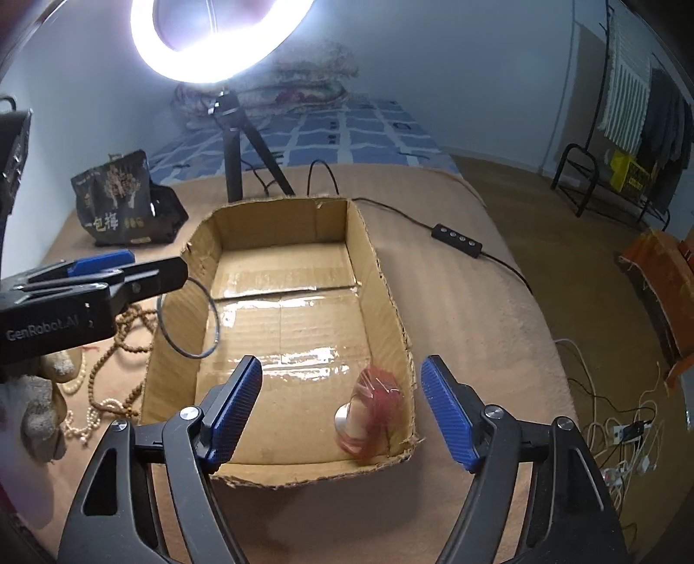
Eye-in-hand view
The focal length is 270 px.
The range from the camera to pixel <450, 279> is 28.4 cm.
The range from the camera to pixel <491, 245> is 33.2 cm.
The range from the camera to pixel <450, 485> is 14.9 cm.
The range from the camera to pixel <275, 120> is 80.3 cm.
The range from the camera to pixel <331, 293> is 26.5 cm.
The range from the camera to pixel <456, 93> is 112.7 cm.
